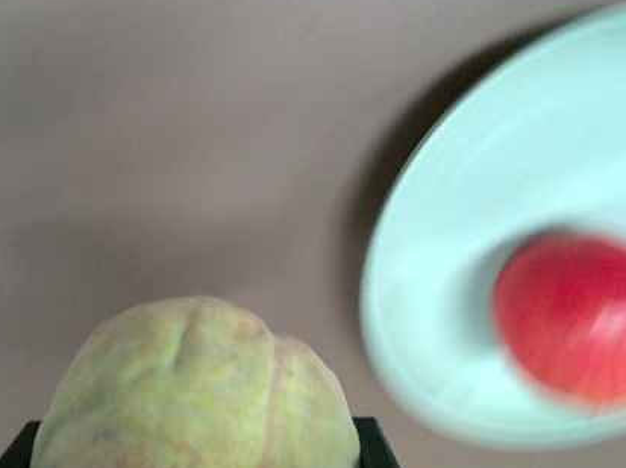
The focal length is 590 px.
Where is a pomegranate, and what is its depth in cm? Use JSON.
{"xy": [590, 320], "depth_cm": 23.9}
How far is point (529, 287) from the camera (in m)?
0.26
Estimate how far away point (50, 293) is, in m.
0.28
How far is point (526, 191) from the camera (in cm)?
27.0
